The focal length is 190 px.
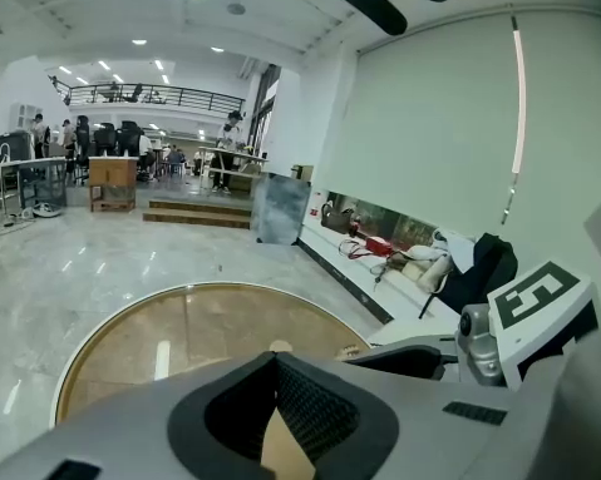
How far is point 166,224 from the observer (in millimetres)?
1882

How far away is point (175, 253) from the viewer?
1.356 m

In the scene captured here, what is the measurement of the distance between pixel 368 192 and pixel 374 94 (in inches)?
40.16

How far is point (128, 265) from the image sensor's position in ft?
3.307

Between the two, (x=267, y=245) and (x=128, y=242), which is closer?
(x=128, y=242)

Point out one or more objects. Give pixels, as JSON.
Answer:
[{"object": "polished grey stone floor", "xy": [58, 267]}, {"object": "railed mezzanine", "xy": [137, 95]}]

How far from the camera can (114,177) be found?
5.465 feet

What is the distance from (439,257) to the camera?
0.933m

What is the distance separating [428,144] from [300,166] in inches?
56.55

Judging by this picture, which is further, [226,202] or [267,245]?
[226,202]

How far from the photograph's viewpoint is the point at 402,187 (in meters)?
1.451

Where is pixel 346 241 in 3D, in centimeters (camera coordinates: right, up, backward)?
(39.9, -0.8, -163.3)

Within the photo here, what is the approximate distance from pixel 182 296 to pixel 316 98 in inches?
106.39

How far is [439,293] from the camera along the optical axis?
93.8cm

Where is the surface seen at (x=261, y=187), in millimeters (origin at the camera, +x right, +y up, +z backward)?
(-435, 613, -2122)

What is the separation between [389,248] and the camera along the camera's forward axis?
4.727 feet

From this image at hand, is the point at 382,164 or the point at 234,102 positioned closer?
the point at 382,164

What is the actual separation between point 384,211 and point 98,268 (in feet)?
7.603
